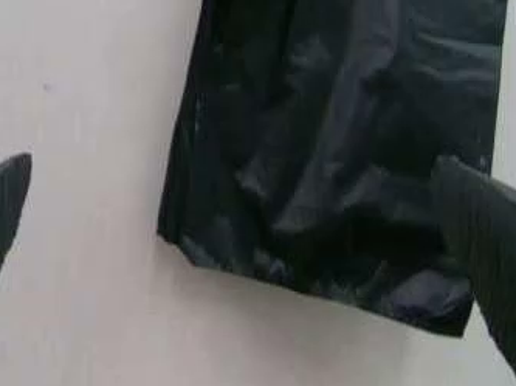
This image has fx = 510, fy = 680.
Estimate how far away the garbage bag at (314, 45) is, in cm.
46.0
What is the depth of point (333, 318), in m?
0.585
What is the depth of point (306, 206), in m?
0.501
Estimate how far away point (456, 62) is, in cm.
45.7
